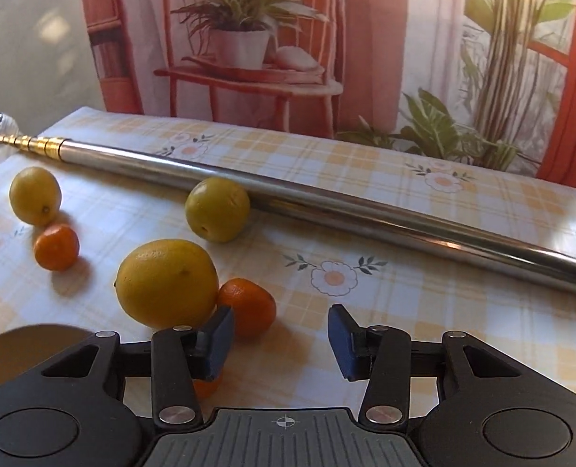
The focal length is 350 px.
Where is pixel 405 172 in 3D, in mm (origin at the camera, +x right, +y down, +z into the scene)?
(116, -61, 333)

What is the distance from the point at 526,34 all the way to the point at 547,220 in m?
0.341

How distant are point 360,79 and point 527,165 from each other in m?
0.344

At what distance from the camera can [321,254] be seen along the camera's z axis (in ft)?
0.827

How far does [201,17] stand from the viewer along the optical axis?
24.54 inches

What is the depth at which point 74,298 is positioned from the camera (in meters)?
0.223

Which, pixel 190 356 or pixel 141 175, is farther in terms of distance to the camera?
pixel 141 175

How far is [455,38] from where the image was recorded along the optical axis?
458mm

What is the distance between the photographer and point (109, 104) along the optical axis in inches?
35.60

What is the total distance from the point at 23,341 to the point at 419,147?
65.5 centimetres

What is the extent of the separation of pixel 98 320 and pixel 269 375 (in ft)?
0.405

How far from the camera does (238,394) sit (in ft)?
0.578

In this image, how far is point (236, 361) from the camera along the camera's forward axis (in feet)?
0.630

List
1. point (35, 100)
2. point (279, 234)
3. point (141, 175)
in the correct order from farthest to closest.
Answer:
point (35, 100) → point (141, 175) → point (279, 234)

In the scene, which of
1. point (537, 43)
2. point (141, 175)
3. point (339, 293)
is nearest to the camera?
point (339, 293)

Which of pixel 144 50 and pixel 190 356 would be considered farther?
pixel 144 50

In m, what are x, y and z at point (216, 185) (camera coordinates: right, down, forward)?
(-0.050, -0.034, 0.244)

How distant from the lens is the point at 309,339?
202mm

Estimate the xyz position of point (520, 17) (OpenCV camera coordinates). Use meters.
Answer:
(0.360, -0.330, 0.375)

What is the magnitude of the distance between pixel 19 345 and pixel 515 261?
337 millimetres

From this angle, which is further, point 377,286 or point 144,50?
point 144,50

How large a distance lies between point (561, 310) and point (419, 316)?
118 millimetres

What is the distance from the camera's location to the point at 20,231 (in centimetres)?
28.1
